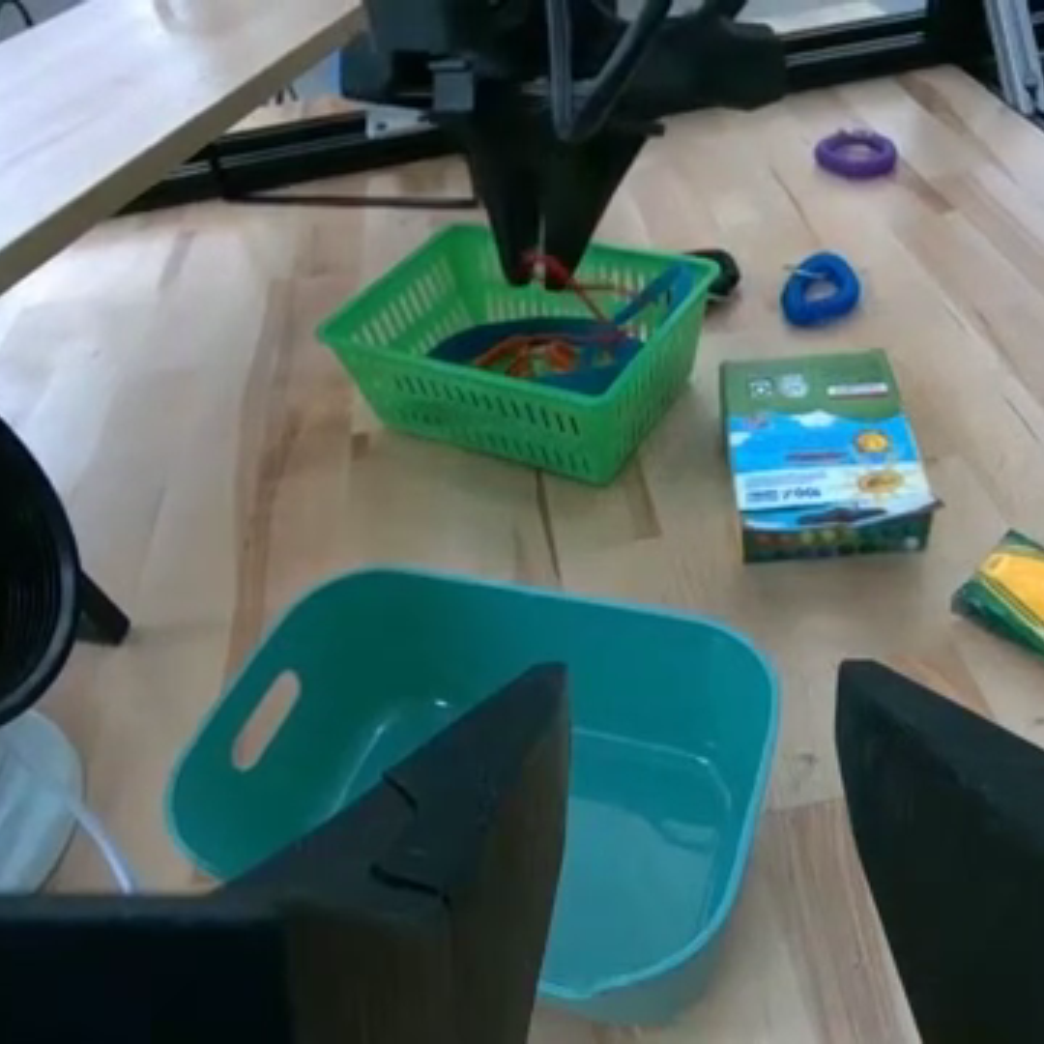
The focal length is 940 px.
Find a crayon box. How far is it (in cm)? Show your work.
Position in the image: (830, 482)
Endpoints: (733, 463), (918, 447)
Span in the image = √((918 − 733)² + (463 − 447)²) = 186 px
Physical span ≈ 7.1 cm
Distance = focal length × physical span ÷ span in the image = 940 × 7.1 ÷ 186 = 35.9 cm
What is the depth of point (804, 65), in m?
0.696
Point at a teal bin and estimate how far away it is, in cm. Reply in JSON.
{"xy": [398, 642], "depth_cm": 30.8}
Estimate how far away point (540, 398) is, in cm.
36.7
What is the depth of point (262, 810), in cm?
28.1
